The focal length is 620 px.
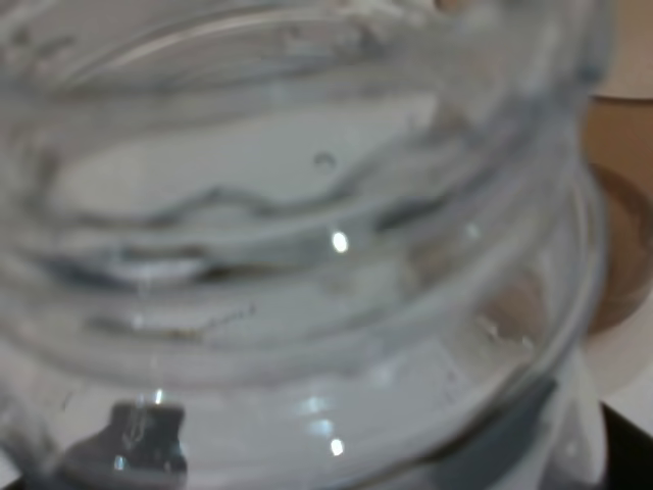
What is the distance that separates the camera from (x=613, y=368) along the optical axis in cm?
16.1

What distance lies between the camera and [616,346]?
16.6cm
